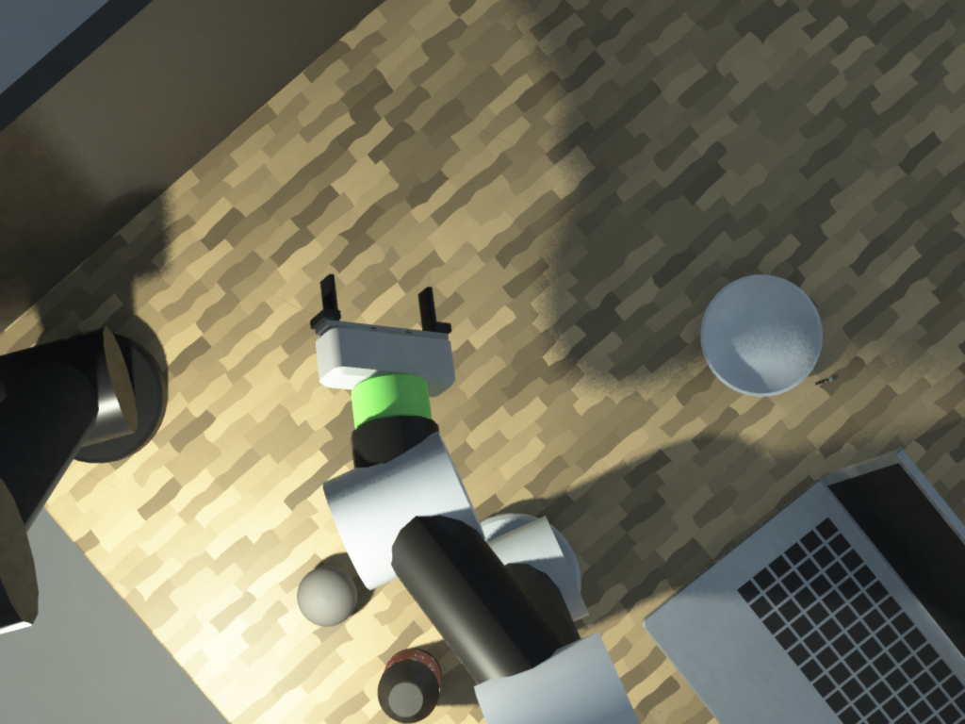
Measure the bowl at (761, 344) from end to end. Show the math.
Physical size ≈ 11.5 cm
Endpoints: (761, 274), (761, 396)
Size in pixels = 396 - 274 = 122 px
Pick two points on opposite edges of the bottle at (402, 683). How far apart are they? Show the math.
Physical size ≈ 5.3 cm
Endpoints: (382, 676), (438, 695)
Size in pixels = sqrt((438 - 382)^2 + (695 - 676)^2) = 59 px
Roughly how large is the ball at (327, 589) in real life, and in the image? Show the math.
Physical size ≈ 5.6 cm
Endpoints: (327, 566), (327, 626)
Size in pixels = 626 - 566 = 60 px
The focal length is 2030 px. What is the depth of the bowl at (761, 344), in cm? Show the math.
Depth = focal length * physical size / size in pixels = 2030 * 11.5 / 122 = 191.4 cm
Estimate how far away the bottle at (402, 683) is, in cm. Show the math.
Depth = focal length * physical size / size in pixels = 2030 * 5.3 / 59 = 182.4 cm
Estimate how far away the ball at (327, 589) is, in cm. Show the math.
Depth = focal length * physical size / size in pixels = 2030 * 5.6 / 60 = 189.5 cm
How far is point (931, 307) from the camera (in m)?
1.95
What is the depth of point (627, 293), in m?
1.95
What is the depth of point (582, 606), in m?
1.80
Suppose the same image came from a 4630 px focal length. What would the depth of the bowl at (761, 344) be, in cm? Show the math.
Depth = focal length * physical size / size in pixels = 4630 * 11.5 / 122 = 436.4 cm
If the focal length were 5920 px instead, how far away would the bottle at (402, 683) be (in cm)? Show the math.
Depth = focal length * physical size / size in pixels = 5920 * 5.3 / 59 = 531.8 cm
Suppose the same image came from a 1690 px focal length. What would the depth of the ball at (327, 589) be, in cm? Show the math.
Depth = focal length * physical size / size in pixels = 1690 * 5.6 / 60 = 157.7 cm
